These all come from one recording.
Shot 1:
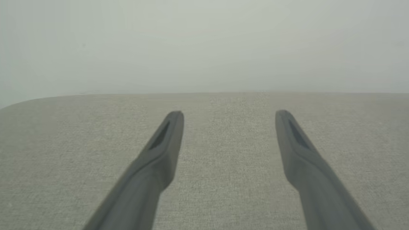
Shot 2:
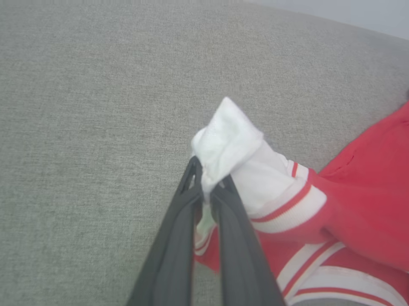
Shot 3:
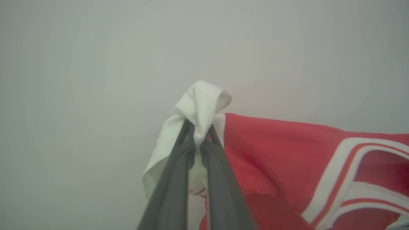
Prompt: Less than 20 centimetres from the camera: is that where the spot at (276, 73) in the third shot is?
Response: No

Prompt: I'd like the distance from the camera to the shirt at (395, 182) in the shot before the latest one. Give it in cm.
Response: 18.8

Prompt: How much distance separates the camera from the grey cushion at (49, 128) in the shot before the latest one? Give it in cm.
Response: 17.7

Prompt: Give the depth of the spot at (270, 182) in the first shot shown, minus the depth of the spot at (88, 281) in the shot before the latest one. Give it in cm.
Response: 11.9

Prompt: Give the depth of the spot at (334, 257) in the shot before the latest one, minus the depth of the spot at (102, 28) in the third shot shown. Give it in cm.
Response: -9.6

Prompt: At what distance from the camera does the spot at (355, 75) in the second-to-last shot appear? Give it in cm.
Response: 27.0

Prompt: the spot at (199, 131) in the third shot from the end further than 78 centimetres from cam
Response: No

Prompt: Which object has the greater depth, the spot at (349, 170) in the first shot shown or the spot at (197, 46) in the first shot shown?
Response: spot at (197, 46) in the first shot shown

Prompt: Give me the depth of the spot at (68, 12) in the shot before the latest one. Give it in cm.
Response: 26.2

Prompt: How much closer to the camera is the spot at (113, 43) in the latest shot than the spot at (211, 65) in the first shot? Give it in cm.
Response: 38.0

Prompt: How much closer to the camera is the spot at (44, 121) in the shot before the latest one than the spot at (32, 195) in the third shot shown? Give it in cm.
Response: 17.7

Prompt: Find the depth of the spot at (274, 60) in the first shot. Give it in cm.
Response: 61.5

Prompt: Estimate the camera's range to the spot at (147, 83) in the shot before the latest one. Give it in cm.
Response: 21.3

